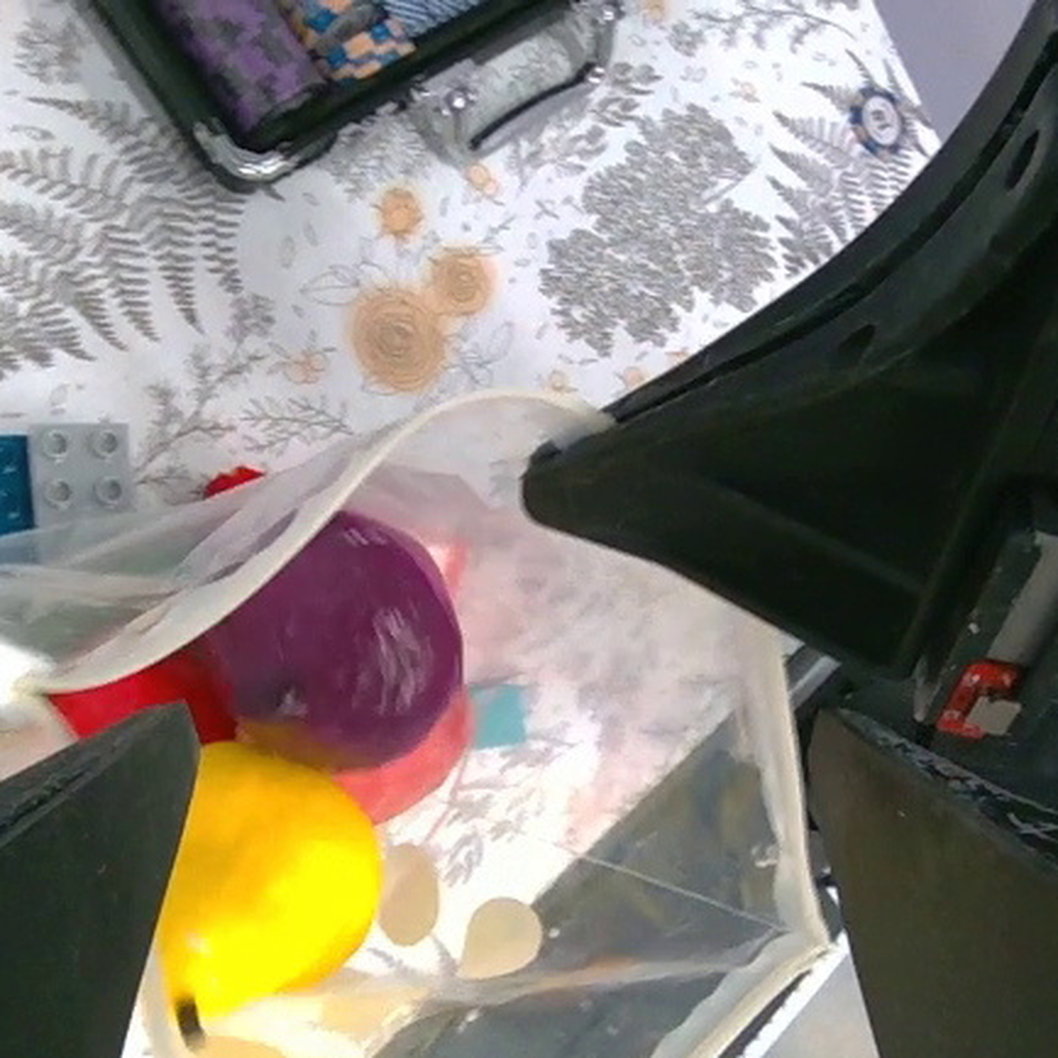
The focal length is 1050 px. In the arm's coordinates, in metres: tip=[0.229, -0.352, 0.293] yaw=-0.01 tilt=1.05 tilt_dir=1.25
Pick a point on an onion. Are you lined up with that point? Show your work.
Onion: at (338, 643)
Where the gripper would land if lowered vertically: (255, 717)
Error right in the picture ~ 0.014 m
Error up in the picture ~ 0.017 m
Picture right, in the arm's axes = (cos(yaw), sin(yaw)) = (cos(-0.01), sin(-0.01)) = (1.000, -0.010)
Picture up, in the arm's axes = (-sin(yaw), cos(yaw)) = (0.010, 1.000)
Move = error right * picture right + error up * picture up = 0.014 * (1.000, -0.010) + 0.017 * (0.010, 1.000) = (0.014, 0.017) m
New position = tip + move = (0.229, -0.352) + (0.014, 0.017) = (0.243, -0.335) m
Distance to move = sqrt(0.014**2 + 0.017**2) = 0.022 m
Lined up (within 0.02 m)? 0.022 >= 0.02, so no
